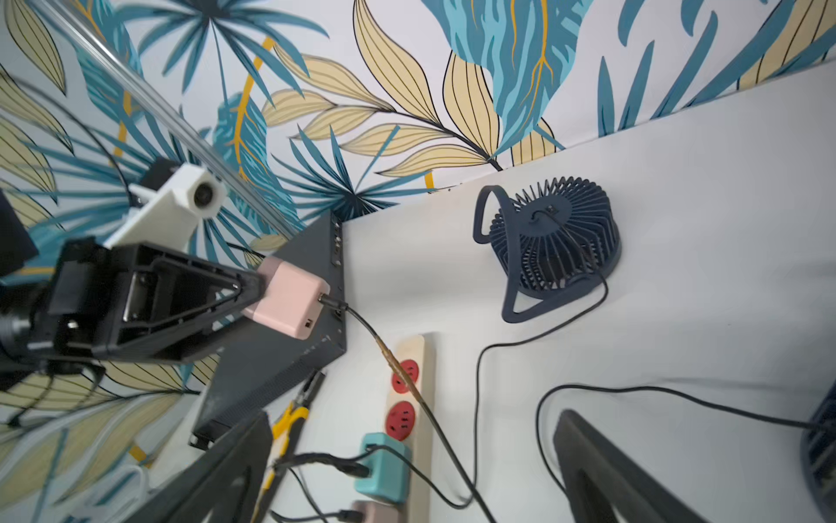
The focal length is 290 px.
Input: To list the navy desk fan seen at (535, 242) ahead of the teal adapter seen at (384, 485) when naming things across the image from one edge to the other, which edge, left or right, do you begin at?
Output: Right
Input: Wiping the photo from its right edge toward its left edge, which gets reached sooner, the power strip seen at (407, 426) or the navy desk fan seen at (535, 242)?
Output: The navy desk fan
